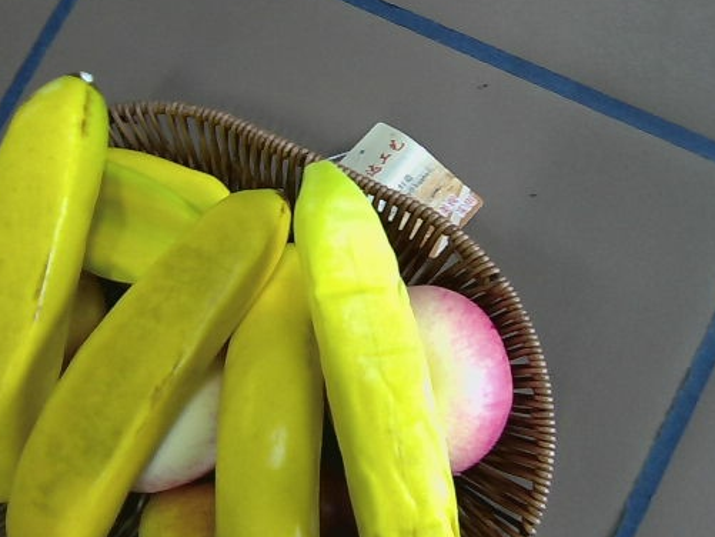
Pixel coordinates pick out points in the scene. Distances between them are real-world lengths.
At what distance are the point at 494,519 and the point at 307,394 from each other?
4.29 inches

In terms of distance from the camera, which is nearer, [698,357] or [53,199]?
[53,199]

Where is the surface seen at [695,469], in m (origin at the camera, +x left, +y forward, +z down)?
(-0.161, 0.307, 0.096)

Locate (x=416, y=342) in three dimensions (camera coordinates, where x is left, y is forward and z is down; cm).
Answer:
(-2.0, 22.2, 2.5)

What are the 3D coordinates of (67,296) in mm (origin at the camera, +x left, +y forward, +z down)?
(116, 271, 11)

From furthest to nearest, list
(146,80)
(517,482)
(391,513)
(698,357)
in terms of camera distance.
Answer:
1. (146,80)
2. (698,357)
3. (517,482)
4. (391,513)

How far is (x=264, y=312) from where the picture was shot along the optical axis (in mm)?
273

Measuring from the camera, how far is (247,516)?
0.774ft

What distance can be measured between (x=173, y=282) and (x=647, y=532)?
0.804 feet

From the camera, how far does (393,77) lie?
0.358m

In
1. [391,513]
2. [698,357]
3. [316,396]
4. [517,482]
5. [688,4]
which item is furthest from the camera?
[688,4]

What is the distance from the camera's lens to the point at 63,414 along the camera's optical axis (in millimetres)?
243

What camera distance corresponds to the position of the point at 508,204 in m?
0.338

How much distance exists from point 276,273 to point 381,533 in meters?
0.120

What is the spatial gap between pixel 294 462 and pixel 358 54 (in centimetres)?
22.5

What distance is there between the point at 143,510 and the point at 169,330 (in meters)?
0.113

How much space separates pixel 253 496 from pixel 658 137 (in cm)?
26.0

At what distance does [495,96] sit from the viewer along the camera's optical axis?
0.348 m

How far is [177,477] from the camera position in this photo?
0.927 ft

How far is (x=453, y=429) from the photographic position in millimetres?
248

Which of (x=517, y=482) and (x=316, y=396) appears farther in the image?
(x=517, y=482)

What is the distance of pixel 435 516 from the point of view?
8.23 inches

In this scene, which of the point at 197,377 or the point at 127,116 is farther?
the point at 127,116
